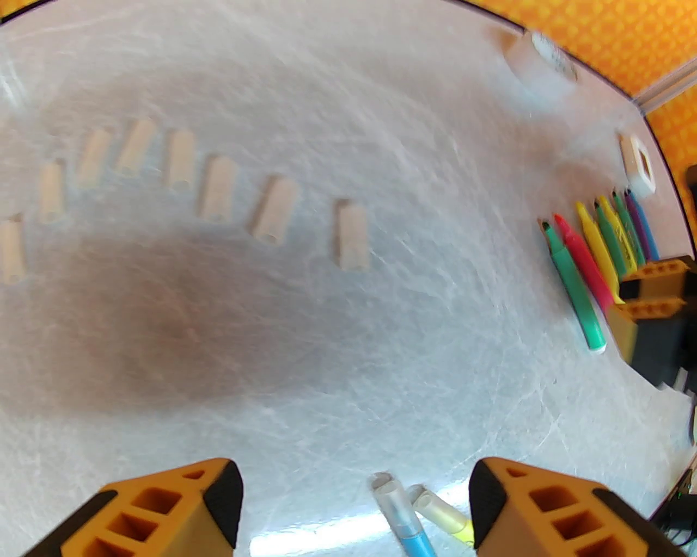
Query: In image terms, which way, left or right, should the gripper shift to go from the tape roll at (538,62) over to the translucent whitish pen cap at (390,496)?
Result: left
Query: With scissors working up from the picture's bottom, which of the tape roll or the translucent whitish pen cap at (390,496) do they reach first?
Result: the translucent whitish pen cap
Query: In image coordinates where x increases rightward, what sign, negative or positive, does the horizontal displacement from the white rectangular plastic gadget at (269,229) to the tape roll have?
Result: positive
Query: If someone pokes the left side of the white rectangular plastic gadget from the camera's perspective, does it slide closer or farther with respect to the translucent whitish pen cap at (390,496)?
Result: closer
Query: Taking image rows numbered from the bottom, is the row of the tape roll minus the row of the translucent whitish pen cap at (390,496) negative or positive?
Result: positive
Query: Moving straight at a fixed speed, which of the translucent whitish pen cap at (390,496) or the tape roll would take the camera more seconds to touch?
Result: the tape roll
